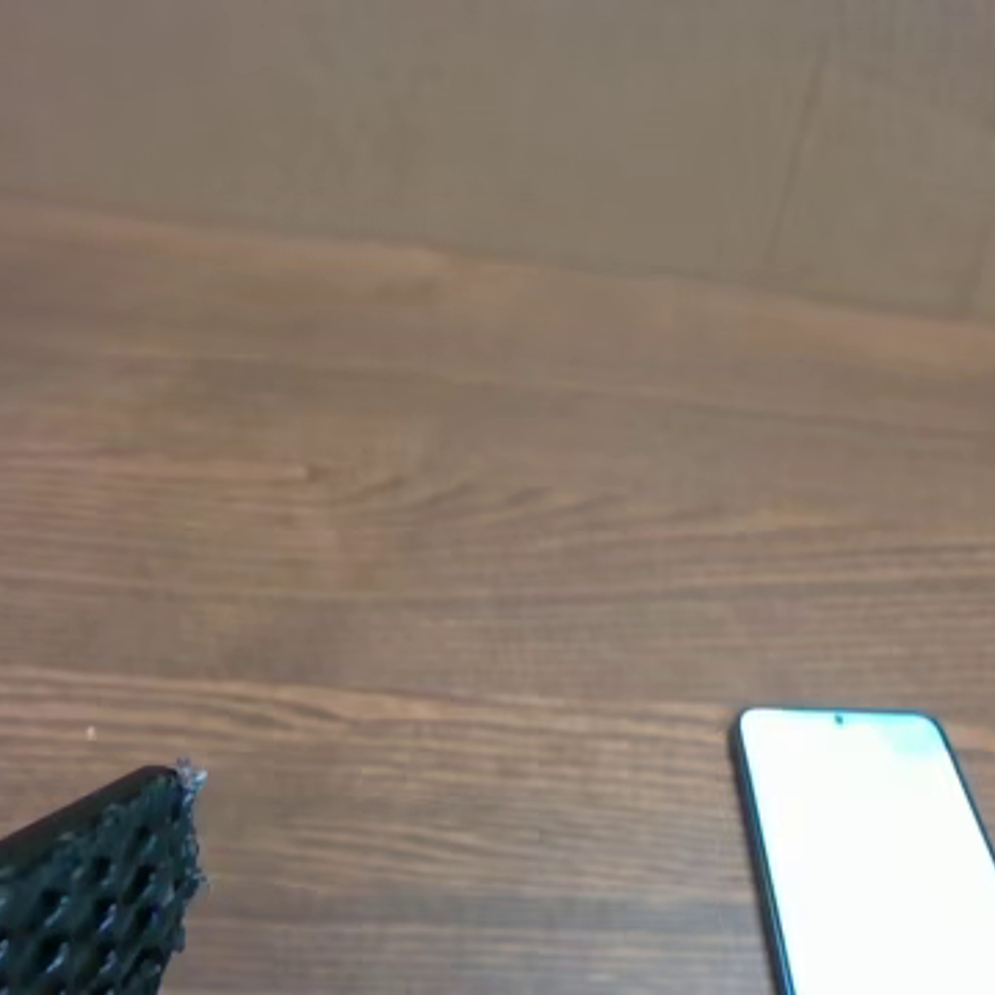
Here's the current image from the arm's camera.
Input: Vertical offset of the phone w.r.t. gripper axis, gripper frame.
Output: Down 0.155 m.
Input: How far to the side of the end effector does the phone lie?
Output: Right 0.079 m.
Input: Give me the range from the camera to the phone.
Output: 0.264 m.
